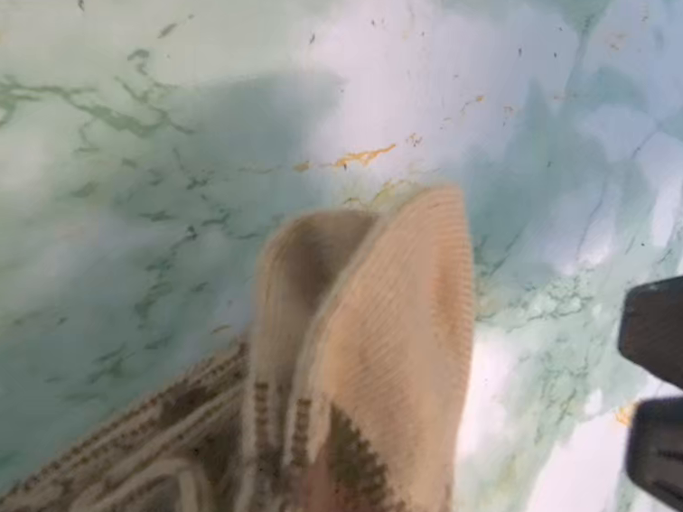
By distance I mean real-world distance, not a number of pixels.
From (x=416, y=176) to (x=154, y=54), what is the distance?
0.067 m

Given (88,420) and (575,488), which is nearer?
(88,420)

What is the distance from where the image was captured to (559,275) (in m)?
0.182

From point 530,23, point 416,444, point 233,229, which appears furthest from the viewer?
point 530,23

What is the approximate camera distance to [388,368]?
0.280 ft

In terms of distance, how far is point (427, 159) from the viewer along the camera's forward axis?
0.147 metres

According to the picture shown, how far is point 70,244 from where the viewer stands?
0.313ft

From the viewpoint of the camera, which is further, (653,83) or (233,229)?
(653,83)

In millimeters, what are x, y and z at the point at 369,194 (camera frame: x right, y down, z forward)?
(6, -13, 136)

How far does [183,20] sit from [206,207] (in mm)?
32

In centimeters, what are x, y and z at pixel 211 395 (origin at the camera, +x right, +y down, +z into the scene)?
(-2.1, 2.1, 10.1)

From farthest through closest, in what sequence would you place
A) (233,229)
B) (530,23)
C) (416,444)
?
(530,23), (233,229), (416,444)

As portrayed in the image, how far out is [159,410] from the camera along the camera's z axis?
0.100 m

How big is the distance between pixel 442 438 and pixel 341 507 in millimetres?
20

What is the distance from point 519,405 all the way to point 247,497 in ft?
0.375

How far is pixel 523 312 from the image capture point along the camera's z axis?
0.170m

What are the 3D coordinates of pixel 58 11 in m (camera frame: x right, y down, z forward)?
(-0.045, -0.037, 0.094)

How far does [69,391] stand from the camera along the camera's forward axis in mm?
95

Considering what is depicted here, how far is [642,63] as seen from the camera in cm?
21.8

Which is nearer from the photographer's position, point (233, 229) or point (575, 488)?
point (233, 229)

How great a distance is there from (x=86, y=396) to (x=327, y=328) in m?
0.047

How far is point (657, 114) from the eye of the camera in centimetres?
22.3
